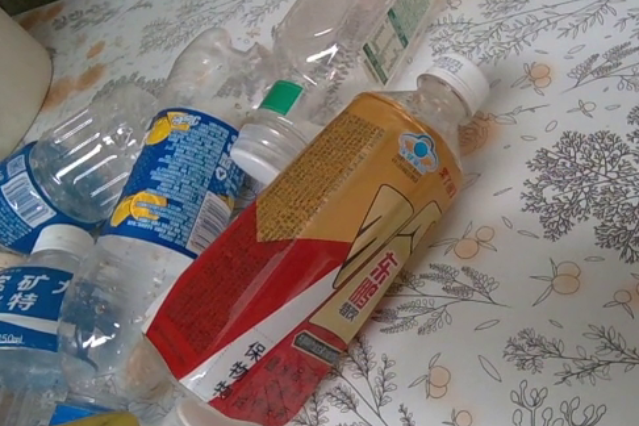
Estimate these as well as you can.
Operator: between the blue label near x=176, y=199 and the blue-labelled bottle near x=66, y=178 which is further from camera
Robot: the blue-labelled bottle
